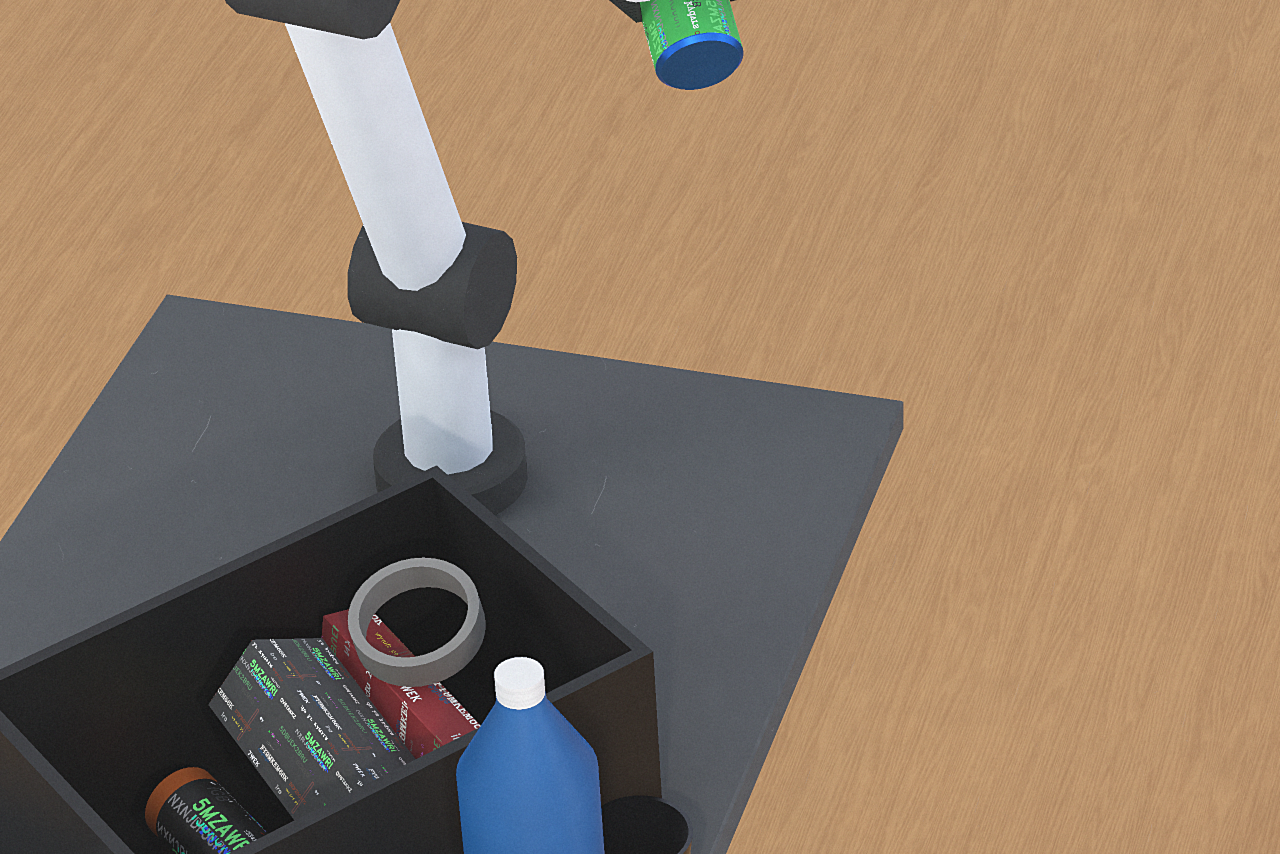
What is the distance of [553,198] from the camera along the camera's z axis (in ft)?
16.46

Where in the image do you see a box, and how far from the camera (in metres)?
(305, 723), 2.731 metres

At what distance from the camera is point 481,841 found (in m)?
2.52

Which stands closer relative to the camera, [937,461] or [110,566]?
[110,566]

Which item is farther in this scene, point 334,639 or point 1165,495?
point 1165,495

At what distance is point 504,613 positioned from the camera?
9.381 feet

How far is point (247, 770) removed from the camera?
2.88 metres

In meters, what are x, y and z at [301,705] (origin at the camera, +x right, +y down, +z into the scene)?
(-0.226, 0.186, 2.733)

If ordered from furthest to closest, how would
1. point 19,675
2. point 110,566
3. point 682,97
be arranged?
1. point 682,97
2. point 110,566
3. point 19,675

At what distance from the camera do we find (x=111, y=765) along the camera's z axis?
9.240ft

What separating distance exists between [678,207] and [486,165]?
0.859ft

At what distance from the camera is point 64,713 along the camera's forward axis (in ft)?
9.08

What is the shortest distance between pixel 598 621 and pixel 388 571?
16.4cm

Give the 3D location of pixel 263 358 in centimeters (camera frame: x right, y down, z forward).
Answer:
(-30.2, -5.5, 328.2)

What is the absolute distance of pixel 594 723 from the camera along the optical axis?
270.8cm

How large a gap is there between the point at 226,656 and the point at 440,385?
0.31 m

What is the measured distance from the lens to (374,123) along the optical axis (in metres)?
2.83

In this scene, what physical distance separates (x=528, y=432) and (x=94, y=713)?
530 mm
